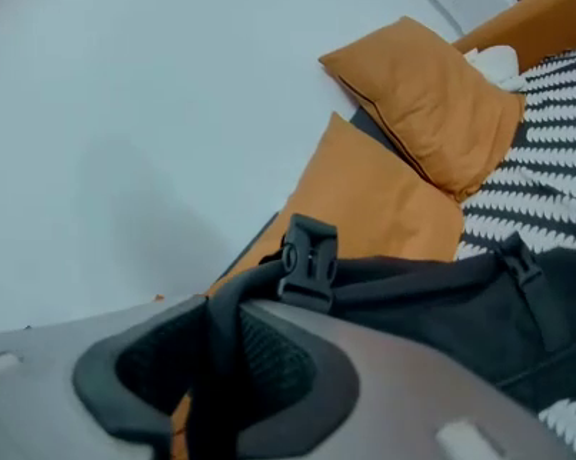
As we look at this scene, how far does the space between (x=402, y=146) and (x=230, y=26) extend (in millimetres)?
589

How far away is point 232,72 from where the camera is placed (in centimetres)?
48.8

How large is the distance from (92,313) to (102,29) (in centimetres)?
95.1

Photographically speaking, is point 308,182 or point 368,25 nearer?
point 308,182

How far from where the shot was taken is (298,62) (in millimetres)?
536

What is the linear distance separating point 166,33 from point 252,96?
33.9cm

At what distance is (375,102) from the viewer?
1.677ft

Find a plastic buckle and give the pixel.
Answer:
[308, 253]

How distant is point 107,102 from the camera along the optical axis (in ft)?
1.299

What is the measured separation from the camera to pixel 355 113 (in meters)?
0.607

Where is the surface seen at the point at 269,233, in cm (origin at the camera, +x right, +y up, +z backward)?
(-3.8, -0.8, -46.2)

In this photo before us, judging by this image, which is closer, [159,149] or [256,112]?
[159,149]

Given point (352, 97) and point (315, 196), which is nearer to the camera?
point (315, 196)

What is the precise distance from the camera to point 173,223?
0.527 meters

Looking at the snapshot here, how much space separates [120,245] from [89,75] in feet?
1.778

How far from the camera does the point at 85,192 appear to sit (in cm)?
43.0

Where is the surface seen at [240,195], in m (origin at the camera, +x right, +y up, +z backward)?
(-0.124, 0.092, -0.564)

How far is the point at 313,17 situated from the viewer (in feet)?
1.707
